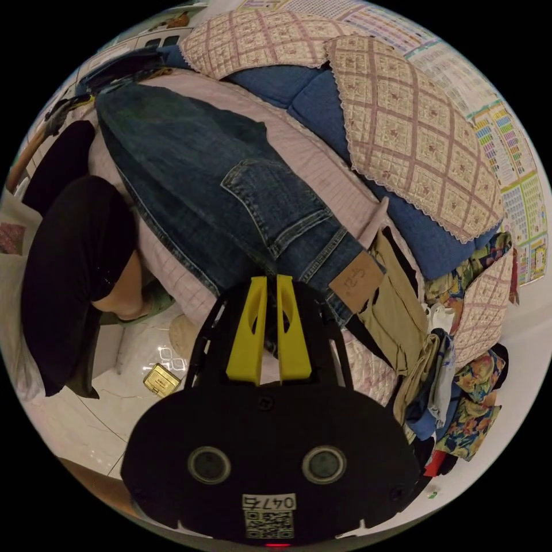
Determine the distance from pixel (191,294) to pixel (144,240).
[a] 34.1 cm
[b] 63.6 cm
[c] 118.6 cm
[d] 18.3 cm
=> [d]
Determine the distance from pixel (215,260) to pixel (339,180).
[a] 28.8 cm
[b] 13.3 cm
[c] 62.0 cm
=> [c]
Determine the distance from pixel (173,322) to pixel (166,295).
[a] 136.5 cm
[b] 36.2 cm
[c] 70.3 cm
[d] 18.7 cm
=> [d]
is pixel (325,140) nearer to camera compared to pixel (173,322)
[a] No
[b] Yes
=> [b]
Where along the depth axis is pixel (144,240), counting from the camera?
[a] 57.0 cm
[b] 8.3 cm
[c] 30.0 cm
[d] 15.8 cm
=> [c]
